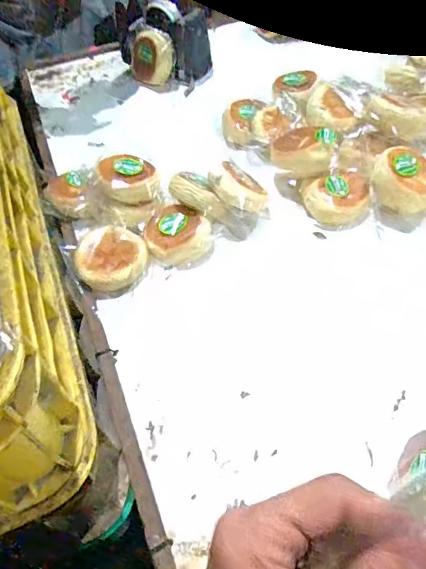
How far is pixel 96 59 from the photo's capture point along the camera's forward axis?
3.125 feet

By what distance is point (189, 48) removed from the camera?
839mm

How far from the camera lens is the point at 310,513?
169mm

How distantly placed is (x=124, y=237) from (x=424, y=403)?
0.401m

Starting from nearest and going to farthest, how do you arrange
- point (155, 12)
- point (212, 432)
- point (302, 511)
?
1. point (302, 511)
2. point (212, 432)
3. point (155, 12)

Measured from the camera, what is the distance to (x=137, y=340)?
55.0cm

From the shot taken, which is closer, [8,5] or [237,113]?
[237,113]

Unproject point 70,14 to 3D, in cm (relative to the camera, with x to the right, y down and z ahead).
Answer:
(-31.2, -58.9, 99.5)

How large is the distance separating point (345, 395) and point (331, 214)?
256 mm

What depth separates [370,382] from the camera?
0.500 m

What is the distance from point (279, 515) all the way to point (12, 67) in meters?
1.062

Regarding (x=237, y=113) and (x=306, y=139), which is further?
(x=237, y=113)

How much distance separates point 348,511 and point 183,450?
318 millimetres

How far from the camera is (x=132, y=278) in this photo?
0.582m

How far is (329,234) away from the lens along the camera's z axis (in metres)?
0.622

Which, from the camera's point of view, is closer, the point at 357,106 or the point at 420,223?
the point at 420,223

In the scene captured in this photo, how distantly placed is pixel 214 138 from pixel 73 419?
20.32 inches

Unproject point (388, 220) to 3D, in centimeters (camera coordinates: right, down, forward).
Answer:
(23.5, -8.6, 61.0)

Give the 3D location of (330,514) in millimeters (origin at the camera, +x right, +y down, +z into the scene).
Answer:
(43, 85, 169)

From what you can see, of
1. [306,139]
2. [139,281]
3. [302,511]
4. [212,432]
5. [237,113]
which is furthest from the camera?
[237,113]

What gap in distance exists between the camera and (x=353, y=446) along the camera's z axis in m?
0.458

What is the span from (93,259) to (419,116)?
0.500 meters

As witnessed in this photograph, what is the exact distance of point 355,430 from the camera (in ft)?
1.536
